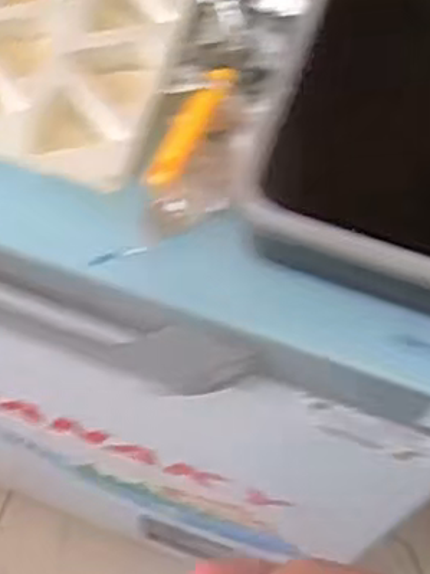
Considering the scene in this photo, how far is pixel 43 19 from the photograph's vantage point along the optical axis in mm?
608

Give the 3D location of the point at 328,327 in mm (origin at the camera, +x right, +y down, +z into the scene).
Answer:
(66, 23, 555)

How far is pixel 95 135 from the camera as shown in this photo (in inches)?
22.75

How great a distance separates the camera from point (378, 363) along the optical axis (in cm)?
55.7

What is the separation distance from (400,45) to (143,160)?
277mm

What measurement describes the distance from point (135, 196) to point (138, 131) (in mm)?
42

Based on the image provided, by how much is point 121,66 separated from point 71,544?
0.837 meters

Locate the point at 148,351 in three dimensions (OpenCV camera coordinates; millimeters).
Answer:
(-43, 41, 589)

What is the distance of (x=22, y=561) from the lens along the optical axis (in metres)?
1.246

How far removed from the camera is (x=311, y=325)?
0.555 metres

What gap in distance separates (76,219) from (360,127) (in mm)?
292

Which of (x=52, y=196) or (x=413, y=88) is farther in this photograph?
(x=413, y=88)

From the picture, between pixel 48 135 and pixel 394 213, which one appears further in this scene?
pixel 394 213

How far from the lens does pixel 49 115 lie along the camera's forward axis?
58.1cm

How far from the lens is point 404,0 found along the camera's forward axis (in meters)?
0.732

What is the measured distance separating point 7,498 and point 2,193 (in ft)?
2.571

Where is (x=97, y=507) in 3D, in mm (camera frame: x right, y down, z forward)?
(-156, 289, 1210)

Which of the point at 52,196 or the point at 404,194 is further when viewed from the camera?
the point at 404,194

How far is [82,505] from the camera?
122.5 centimetres

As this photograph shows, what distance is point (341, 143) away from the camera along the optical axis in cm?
77.4

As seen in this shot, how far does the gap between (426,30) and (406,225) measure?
150 mm
